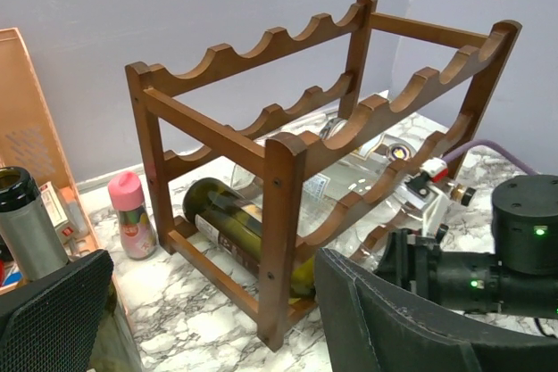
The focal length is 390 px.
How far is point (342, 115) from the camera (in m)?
0.722
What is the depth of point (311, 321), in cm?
46.9
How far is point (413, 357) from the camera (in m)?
0.073
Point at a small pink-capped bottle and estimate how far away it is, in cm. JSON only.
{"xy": [125, 186], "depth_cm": 47.7}
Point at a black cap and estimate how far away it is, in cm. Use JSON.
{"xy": [7, 186], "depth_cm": 20.8}
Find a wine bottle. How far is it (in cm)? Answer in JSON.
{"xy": [225, 217], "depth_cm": 48.2}
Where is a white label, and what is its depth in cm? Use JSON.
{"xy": [204, 227], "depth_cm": 50.4}
